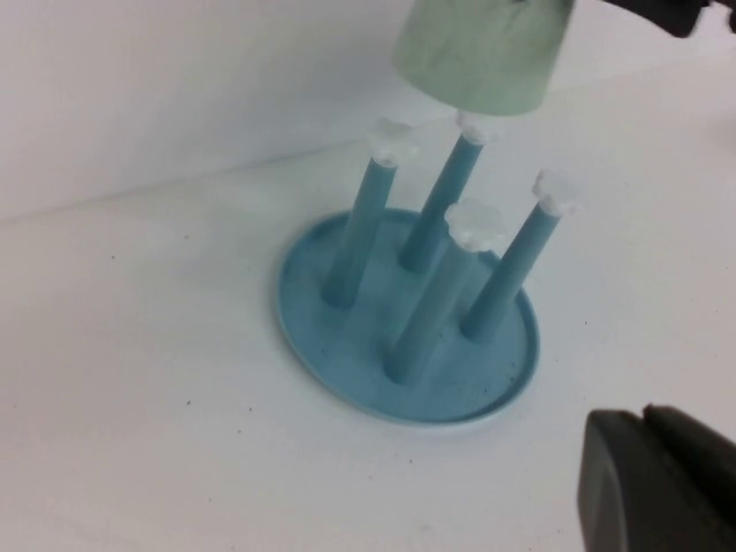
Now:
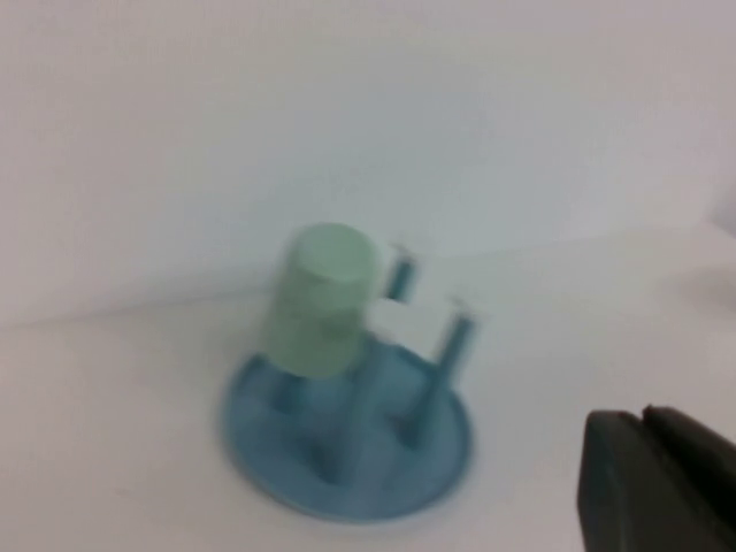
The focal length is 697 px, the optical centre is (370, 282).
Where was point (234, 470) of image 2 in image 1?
[295, 374]
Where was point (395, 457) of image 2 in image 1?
[456, 352]
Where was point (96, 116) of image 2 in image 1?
out of view
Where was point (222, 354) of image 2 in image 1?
[262, 243]
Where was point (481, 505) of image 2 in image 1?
[545, 397]
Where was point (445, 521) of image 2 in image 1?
[512, 416]
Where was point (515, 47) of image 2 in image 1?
out of view
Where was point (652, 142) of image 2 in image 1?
out of view
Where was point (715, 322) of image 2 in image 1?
out of view
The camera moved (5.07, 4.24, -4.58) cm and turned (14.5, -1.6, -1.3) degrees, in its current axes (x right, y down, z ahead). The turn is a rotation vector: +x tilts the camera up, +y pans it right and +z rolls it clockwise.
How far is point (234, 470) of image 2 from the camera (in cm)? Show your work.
Match in image 1: (295, 374)
Lens distortion: small
Corrected for the turn = (295, 374) rotated by (-14.5, 1.6, 1.3) degrees = (306, 562)
Disparity in y = 562 - 470 = 92 px
Pixels from centre = 562 - 282 = 280 px
Depth = (focal length * move down - pixels from centre * move ahead) / disparity = (697 * 4.24 - 280 * (-4.58)) / 92 = (2955.28 - (-1282.4)) / 92 = 4237.68 / 92 = 46.1 cm
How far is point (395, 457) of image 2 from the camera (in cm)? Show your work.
Match in image 1: (456, 352)
Lens distortion: small
Corrected for the turn = (456, 352) rotated by (-14.5, 1.6, 1.3) degrees = (478, 542)
Disparity in y = 542 - 457 = 85 px
Pixels from centre = 542 - 282 = 260 px
Depth = (focal length * move down - pixels from centre * move ahead) / disparity = (697 * 4.24 - 260 * (-4.58)) / 85 = (2955.28 - (-1190.8)) / 85 = 4146.08 / 85 = 48.8 cm
